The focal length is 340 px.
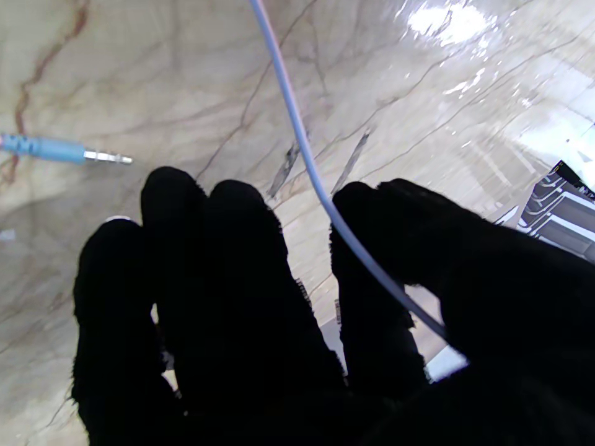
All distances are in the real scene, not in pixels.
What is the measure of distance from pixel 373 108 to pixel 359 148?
2.7cm

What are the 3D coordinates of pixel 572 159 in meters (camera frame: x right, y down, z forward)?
(2.914, -0.674, 3.503)

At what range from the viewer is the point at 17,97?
0.087m

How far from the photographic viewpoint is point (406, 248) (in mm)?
75

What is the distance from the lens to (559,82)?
357mm

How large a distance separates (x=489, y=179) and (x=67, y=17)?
0.511 meters

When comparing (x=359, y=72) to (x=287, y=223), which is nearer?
(x=359, y=72)

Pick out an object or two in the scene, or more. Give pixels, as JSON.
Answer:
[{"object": "cable", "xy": [306, 154]}]

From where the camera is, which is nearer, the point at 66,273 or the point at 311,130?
the point at 66,273

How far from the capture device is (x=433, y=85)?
0.672ft

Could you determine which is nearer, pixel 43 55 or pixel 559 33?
pixel 43 55

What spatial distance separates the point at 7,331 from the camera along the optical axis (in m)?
0.139

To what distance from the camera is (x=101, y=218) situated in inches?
5.04

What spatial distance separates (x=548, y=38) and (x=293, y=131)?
243 mm

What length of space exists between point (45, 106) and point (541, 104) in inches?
18.00

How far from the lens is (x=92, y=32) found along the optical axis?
87 millimetres

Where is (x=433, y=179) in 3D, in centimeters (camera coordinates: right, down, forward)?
(13.3, -4.3, 32.8)

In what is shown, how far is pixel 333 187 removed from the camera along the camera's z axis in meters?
0.217
